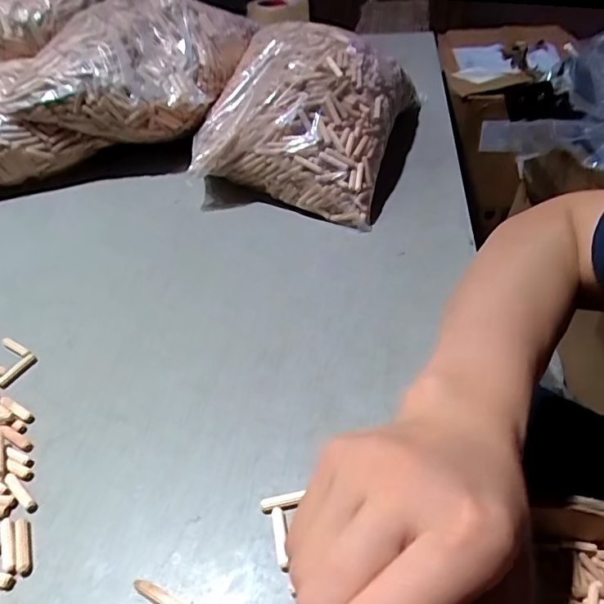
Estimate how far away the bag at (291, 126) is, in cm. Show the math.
Edge pixels: (194, 135), (372, 200)
Actual size: about 21.5 cm
Size in pixels = sqrt((372 - 194)^2 + (200 - 135)^2) = 189 px
Focal length: about 480 px
Distance = focal length * actual size / size in pixels = 480 * 21.5 / 189 = 54.6 cm
